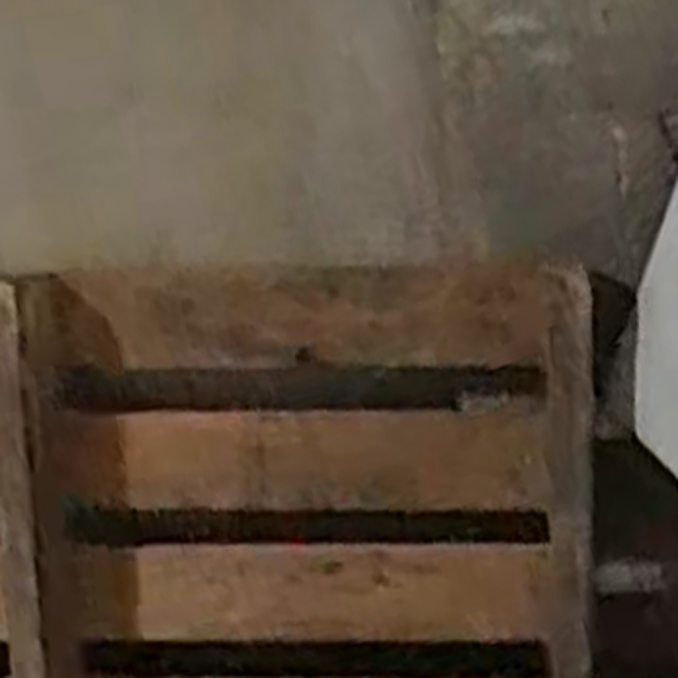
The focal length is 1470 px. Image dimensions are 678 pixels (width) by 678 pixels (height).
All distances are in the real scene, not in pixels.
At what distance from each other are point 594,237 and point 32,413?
0.502 m

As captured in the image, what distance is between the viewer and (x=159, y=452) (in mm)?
1246

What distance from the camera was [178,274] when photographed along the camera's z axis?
3.816 feet

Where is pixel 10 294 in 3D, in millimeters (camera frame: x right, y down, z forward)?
(-257, -35, 1175)

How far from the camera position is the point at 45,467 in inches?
49.35

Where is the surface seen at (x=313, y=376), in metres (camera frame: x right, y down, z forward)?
(-0.021, 0.031, 1.213)

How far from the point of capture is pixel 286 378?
1214mm

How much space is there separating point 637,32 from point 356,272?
0.982 ft

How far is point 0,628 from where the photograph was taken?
1.296 meters

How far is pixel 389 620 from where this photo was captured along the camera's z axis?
1.257 m

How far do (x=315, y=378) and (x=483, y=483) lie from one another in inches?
6.44

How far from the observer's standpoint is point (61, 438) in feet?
4.081

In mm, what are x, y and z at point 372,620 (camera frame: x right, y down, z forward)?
(29, 244, 1265)

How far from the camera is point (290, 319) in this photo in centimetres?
119.3

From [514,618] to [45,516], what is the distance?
1.347 feet

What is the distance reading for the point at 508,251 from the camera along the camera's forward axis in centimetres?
126.0

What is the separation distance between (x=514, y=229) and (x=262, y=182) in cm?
22.0

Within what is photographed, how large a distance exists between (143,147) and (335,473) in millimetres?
310
